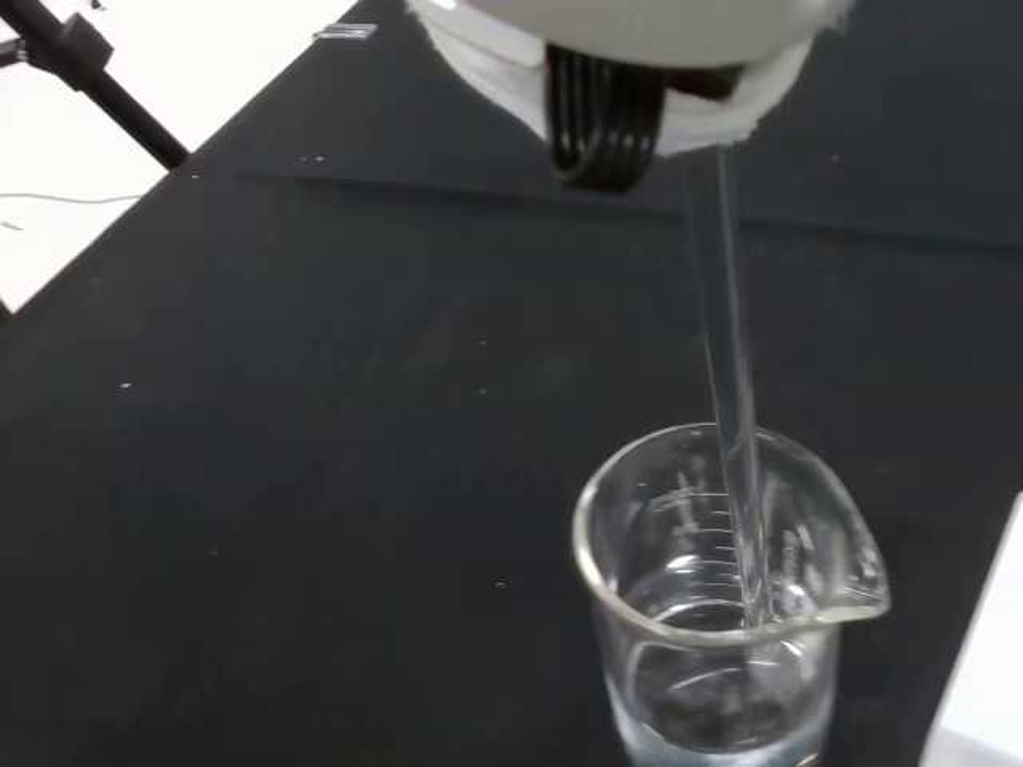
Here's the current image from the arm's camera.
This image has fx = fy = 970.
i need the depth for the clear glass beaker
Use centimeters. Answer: Around 26.4 centimetres
